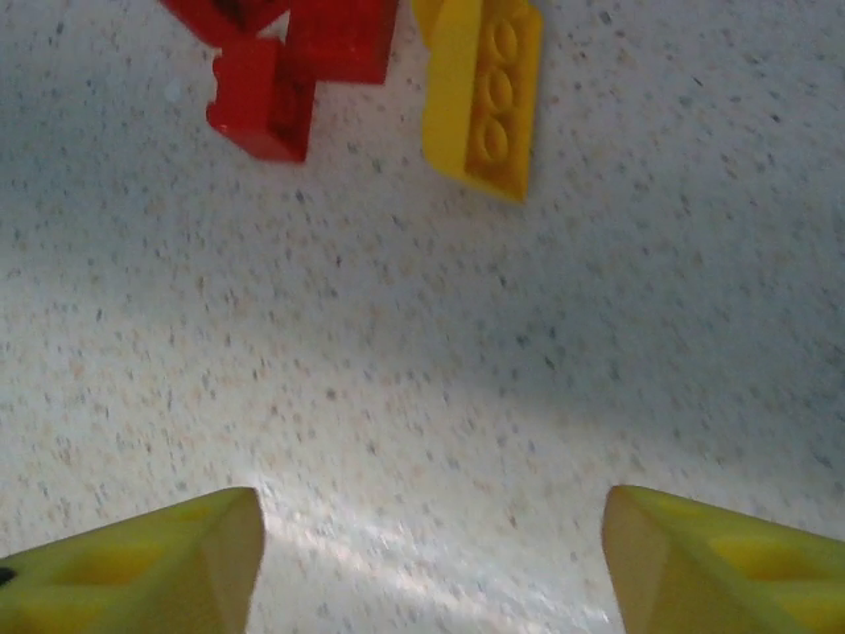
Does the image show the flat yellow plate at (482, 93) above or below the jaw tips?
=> Above
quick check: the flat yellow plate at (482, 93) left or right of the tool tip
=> Right
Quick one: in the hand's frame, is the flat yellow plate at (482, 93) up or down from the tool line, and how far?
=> Up by 2.6 inches
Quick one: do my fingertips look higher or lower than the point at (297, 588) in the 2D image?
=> Higher
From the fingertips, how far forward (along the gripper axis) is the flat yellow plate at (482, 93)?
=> 3.9 inches
